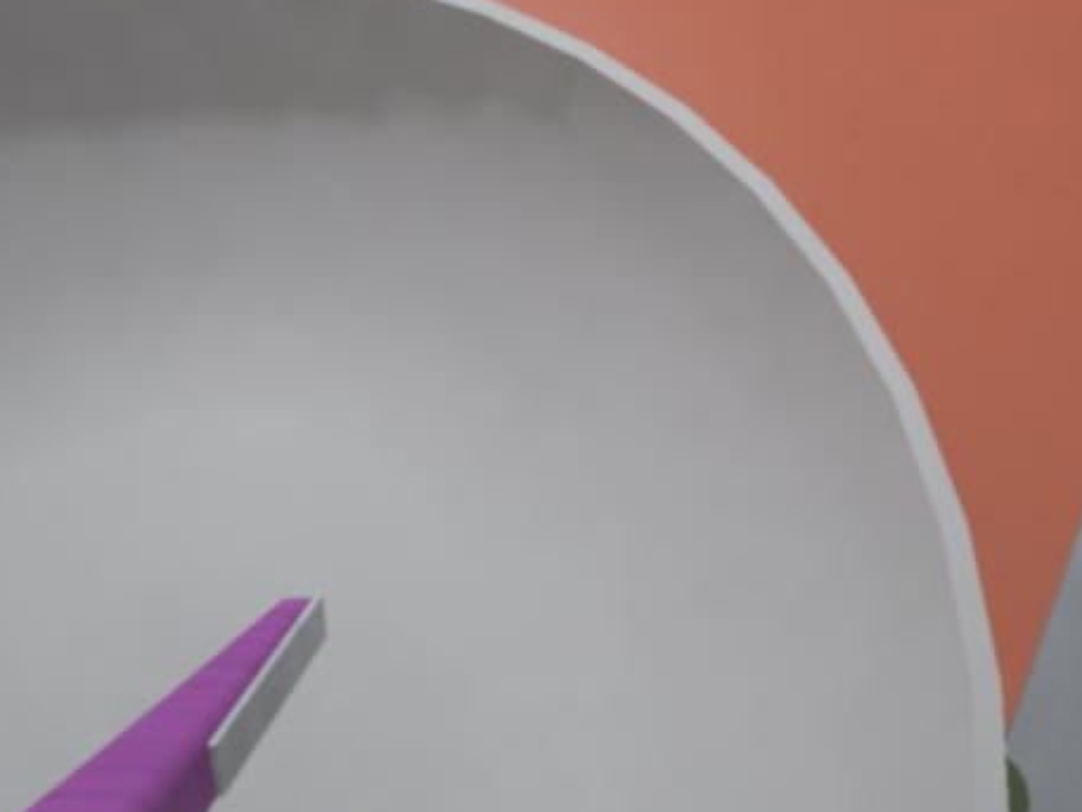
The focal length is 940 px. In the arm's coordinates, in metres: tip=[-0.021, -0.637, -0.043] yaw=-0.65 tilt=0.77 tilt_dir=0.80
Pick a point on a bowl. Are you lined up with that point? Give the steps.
Bowl: at (417, 434)
Spot straight below the gripper: (749, 646)
Error right in the picture ≈ -0.046 m
Error up in the picture ≈ 0.032 m
Picture right, in the arm's axes = (cos(yaw), sin(yaw)) = (cos(-0.65), sin(-0.65)) = (0.796, -0.605)
Picture up, in the arm's axes = (-sin(yaw), cos(yaw)) = (0.605, 0.796)
Move = error right × picture right + error up × picture up = -0.046 × (0.796, -0.605) + 0.032 × (0.605, 0.796) = (-0.017, 0.053) m
Goal = tip + move = (-0.021, -0.637) + (-0.017, 0.053) = (-0.038, -0.584) m
Length of the move = √((-0.017)² + 0.053²) = 0.056 m
Lined up (within 0.02 m)? 0.056 ≥ 0.02, so no
